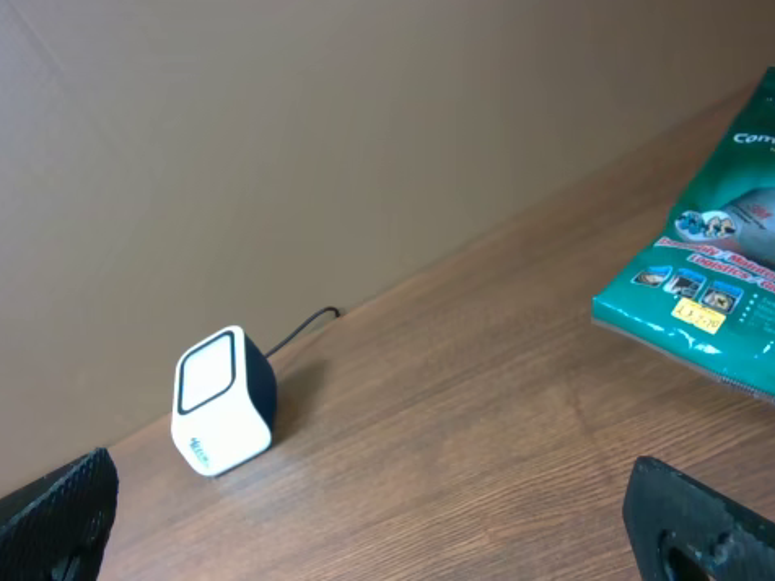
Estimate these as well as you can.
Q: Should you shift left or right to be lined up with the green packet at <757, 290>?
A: right
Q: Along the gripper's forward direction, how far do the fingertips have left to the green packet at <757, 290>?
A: ~6.9 in
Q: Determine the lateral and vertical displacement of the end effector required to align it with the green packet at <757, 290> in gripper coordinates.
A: 7.8 in right / 1.7 in down
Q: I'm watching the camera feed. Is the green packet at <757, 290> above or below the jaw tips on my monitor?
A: above
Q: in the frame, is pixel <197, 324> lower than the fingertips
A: no
